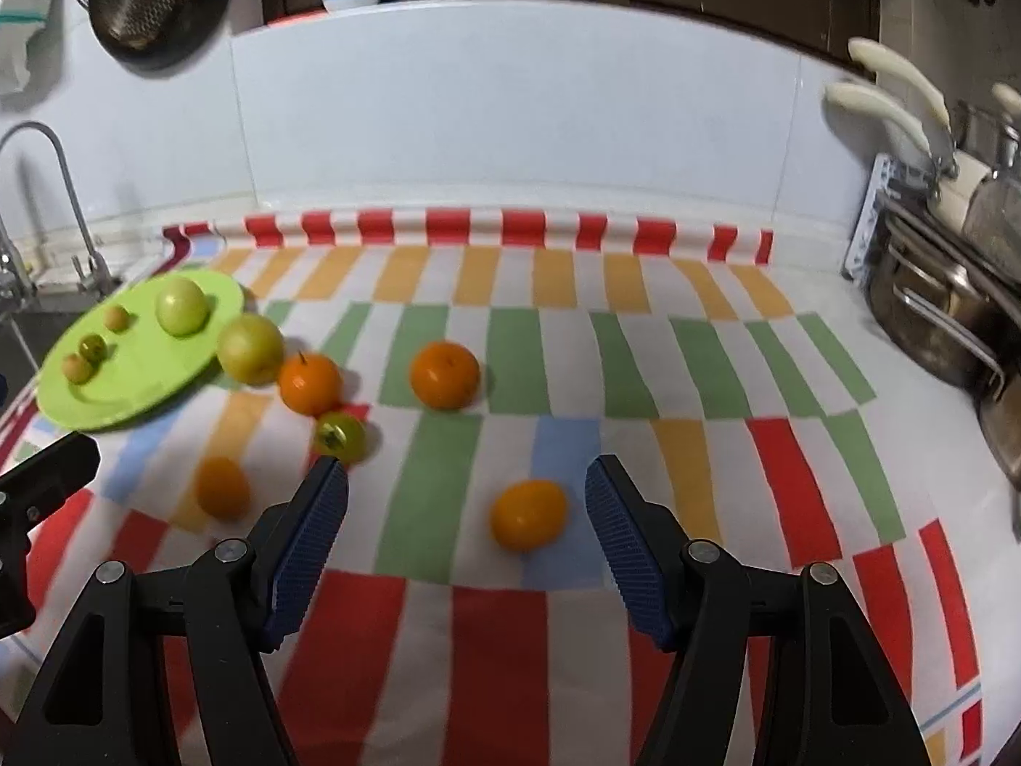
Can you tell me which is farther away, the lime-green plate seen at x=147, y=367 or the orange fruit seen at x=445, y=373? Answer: the lime-green plate
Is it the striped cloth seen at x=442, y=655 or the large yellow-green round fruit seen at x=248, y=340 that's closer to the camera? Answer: the striped cloth
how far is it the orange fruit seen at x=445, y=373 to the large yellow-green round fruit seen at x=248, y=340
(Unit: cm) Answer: 13.2 cm
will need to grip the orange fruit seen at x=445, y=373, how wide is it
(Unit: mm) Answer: 41 mm
